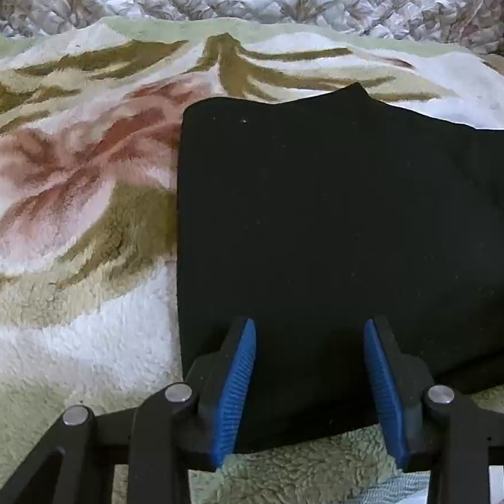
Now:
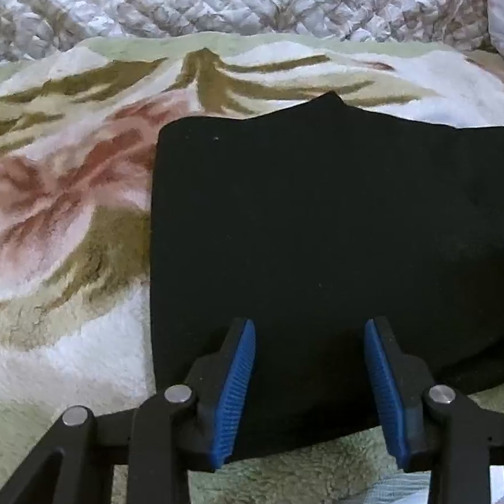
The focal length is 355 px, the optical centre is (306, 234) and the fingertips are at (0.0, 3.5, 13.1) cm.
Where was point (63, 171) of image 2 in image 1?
[79, 147]
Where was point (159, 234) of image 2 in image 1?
[185, 215]
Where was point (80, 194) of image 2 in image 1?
[98, 169]
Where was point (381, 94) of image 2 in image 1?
[401, 90]
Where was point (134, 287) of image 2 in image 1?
[158, 266]
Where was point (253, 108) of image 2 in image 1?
[275, 95]
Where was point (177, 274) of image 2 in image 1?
[201, 256]
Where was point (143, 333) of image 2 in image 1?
[169, 315]
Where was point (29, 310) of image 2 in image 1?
[42, 286]
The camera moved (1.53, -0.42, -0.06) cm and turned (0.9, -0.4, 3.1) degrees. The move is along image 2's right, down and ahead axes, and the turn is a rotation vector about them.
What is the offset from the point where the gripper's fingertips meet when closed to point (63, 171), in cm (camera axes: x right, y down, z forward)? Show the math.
In image 1: (79, 147)
Lens distortion: too large to triangulate
Estimated depth ≈ 21.1 cm
Right of the camera ≈ -17.7 cm
Down from the camera ≈ -4.5 cm
Offset = (right, down, depth) - fingertips = (-17.7, -4.5, 21.1) - (0.0, 3.5, 13.1) = (-17.7, -8.0, 8.0) cm
Between the fingers? no
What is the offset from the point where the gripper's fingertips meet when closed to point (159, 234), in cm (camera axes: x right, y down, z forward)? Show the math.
In image 1: (185, 215)
Lens distortion: too large to triangulate
Estimated depth ≈ 15.3 cm
Right of the camera ≈ -6.7 cm
Down from the camera ≈ 0.0 cm
Offset = (right, down, depth) - fingertips = (-6.7, 0.0, 15.3) - (0.0, 3.5, 13.1) = (-6.7, -3.5, 2.2) cm
Between the fingers? no
